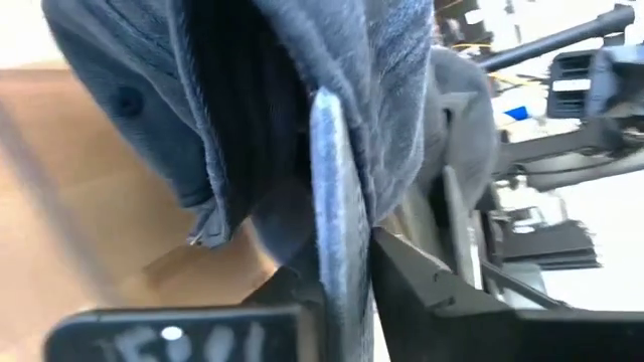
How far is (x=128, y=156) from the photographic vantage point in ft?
0.495

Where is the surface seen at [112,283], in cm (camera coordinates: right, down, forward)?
(-8.6, 4.0, 13.1)

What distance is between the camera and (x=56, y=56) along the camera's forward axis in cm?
13.5

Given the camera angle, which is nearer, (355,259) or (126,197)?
(355,259)

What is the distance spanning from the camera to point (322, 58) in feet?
0.236

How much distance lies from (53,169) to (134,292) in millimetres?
58

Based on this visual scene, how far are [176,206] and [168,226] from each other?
1.2 centimetres

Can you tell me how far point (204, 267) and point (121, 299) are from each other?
1.73 inches

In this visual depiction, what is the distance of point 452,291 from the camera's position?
6.5 cm

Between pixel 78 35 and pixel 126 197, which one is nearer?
pixel 78 35

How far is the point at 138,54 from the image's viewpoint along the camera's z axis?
9.9 centimetres

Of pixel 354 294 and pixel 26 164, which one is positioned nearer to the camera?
pixel 354 294

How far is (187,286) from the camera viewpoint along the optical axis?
0.523 ft

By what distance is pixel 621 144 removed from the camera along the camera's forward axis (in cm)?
58.2

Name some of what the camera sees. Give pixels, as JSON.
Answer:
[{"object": "hat", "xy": [261, 101]}]

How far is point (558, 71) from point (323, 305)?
1.171 feet

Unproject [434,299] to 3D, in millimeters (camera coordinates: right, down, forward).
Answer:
(21, 22, 62)

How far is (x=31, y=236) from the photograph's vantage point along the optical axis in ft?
0.369
